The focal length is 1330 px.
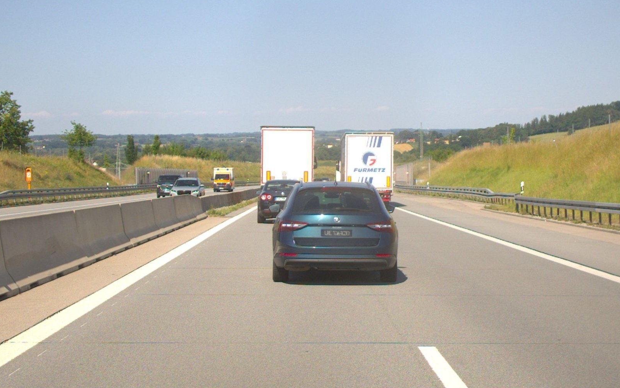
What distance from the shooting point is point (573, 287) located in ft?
61.2

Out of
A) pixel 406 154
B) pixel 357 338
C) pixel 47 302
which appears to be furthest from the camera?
pixel 406 154

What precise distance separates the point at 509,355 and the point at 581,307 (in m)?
4.64

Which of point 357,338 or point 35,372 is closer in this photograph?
point 35,372

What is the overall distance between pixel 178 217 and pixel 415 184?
3152 cm

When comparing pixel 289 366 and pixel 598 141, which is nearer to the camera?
pixel 289 366

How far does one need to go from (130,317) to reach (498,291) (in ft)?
18.9

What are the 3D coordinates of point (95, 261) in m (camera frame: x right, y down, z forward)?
(-3.75, 1.17, 23.27)

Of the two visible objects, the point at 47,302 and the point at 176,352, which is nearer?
the point at 176,352

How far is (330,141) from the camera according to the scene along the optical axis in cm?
6249

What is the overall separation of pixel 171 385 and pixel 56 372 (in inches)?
43.2

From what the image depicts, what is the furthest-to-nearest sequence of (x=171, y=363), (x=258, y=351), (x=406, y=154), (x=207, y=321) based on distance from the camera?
(x=406, y=154)
(x=207, y=321)
(x=258, y=351)
(x=171, y=363)

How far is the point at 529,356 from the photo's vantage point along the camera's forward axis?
11.5m

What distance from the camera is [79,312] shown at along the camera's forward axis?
15.0m

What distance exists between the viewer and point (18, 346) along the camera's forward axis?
1200cm

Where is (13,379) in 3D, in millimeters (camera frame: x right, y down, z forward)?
(-2229, 1388, 10013)

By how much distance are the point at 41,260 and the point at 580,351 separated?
33.1ft

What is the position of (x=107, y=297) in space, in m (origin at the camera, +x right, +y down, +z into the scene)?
(-2.57, 1.30, 16.81)

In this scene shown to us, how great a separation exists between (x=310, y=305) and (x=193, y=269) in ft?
20.7

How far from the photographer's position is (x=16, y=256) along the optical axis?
18.0 metres

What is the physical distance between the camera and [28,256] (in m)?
18.8

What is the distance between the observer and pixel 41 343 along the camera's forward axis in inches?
483

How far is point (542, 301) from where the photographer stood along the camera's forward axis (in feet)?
54.3
